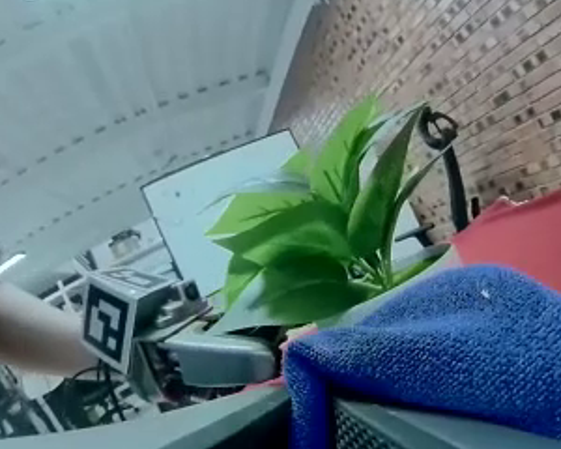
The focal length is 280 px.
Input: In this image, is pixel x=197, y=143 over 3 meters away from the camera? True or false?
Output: true
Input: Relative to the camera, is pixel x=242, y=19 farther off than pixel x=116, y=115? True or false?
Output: false
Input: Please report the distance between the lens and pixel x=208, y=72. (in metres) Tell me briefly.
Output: Approximately 3.12 meters.
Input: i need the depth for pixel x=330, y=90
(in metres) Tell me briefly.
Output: Around 2.42 meters.
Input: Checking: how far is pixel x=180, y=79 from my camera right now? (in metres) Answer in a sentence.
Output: It's 3.02 meters away.
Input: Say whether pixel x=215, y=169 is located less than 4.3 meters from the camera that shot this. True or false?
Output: true
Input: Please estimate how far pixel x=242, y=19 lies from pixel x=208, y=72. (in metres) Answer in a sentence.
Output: It's about 0.77 meters.
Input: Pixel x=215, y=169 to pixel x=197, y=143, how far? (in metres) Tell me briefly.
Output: Looks like 2.76 meters.
